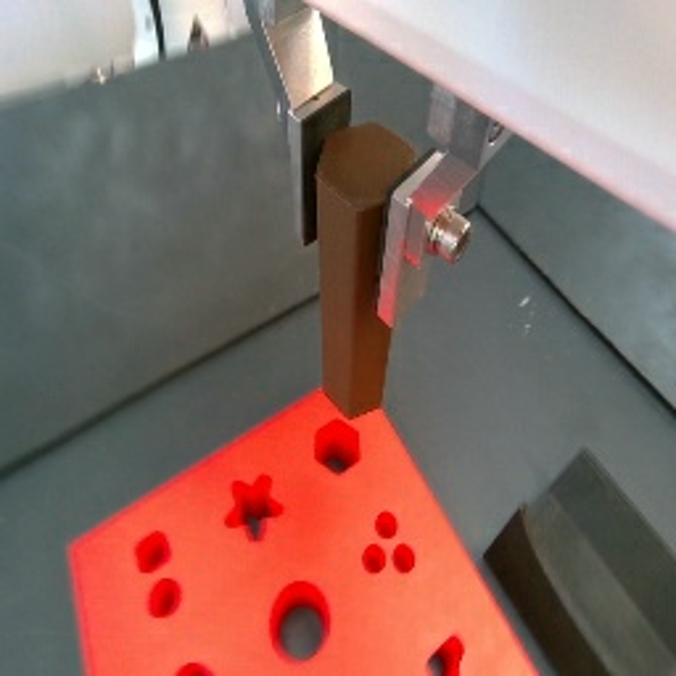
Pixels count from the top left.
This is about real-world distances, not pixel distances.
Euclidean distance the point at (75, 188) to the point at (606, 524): 18.8 in
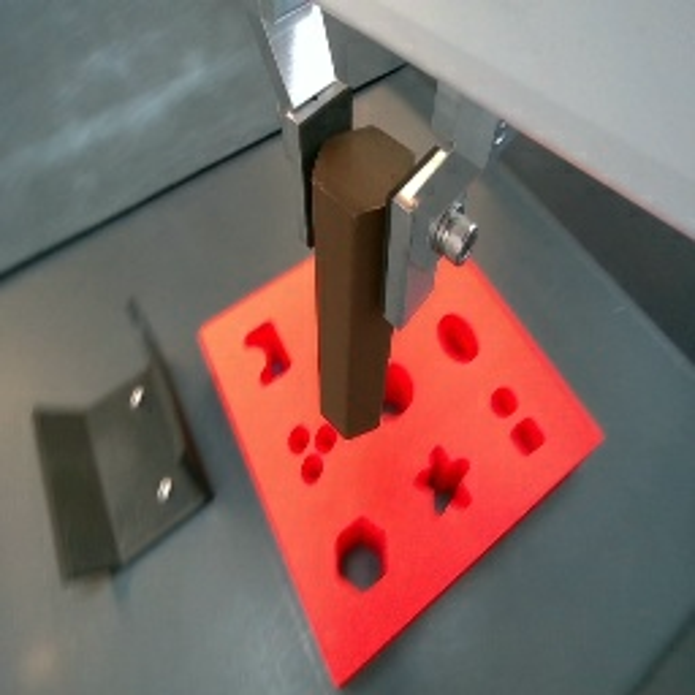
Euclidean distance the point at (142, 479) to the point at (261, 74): 14.8 in
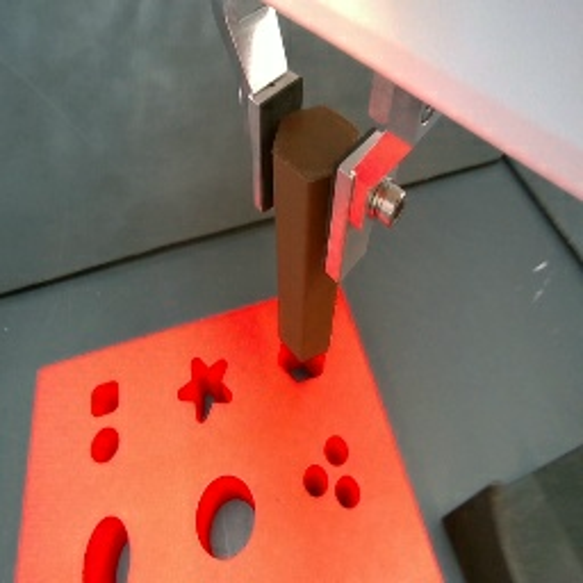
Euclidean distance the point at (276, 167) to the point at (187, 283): 9.3 in
